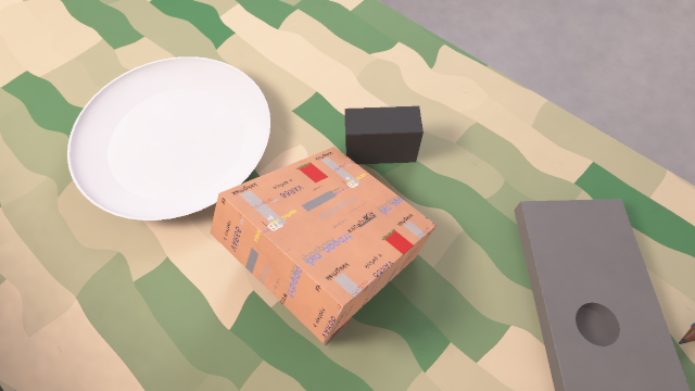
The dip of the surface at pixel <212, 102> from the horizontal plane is 0 degrees.
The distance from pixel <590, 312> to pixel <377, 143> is 268 millimetres.
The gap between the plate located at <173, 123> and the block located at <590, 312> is 281 millimetres.
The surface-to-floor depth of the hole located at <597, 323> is 19 millimetres.
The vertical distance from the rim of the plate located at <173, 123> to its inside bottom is 20 millimetres.
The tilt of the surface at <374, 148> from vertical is 0 degrees.
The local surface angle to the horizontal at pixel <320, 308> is 60 degrees.
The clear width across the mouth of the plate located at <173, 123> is 222 millimetres.
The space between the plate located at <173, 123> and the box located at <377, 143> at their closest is 85 millimetres.
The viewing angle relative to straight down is 28 degrees.
